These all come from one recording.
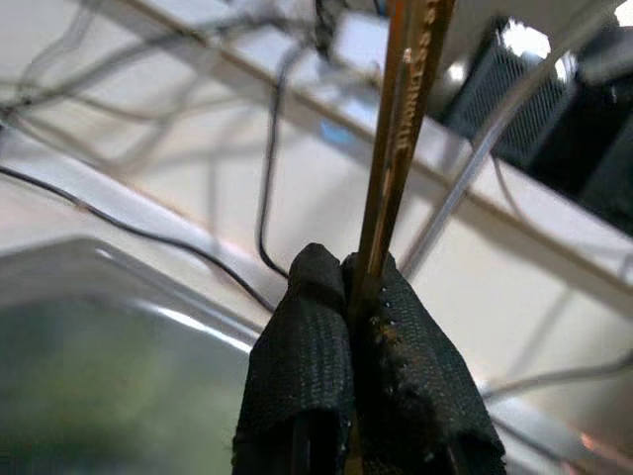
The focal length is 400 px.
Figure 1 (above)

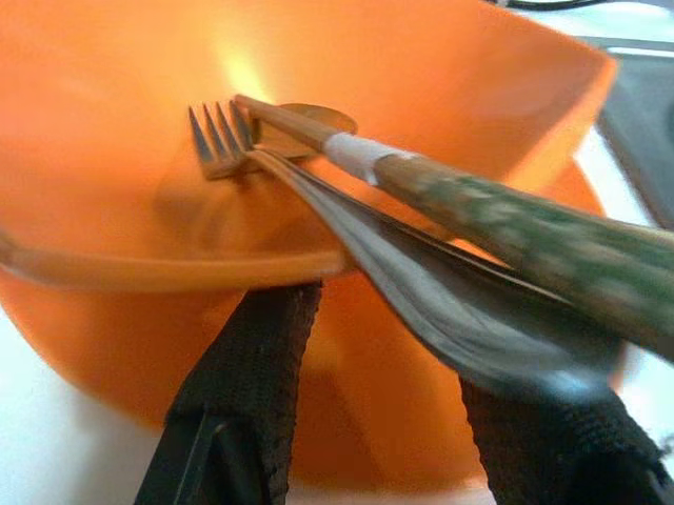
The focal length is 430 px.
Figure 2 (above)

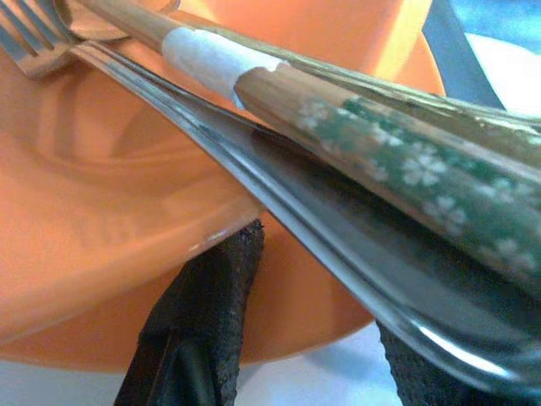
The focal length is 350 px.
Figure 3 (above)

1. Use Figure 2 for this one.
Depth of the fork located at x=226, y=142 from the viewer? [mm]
Roughly 174 mm.
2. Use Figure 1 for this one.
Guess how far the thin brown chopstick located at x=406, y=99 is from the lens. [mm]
Roughly 55 mm.
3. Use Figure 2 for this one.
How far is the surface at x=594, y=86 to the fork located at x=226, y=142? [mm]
Roughly 131 mm.
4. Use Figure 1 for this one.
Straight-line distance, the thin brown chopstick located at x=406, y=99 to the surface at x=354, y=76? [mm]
Roughly 320 mm.
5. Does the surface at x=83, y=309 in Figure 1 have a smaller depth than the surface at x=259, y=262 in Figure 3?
No.
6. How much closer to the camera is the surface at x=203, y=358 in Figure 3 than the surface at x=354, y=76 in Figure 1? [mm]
290 mm.
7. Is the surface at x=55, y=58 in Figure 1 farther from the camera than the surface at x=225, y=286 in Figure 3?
Yes.
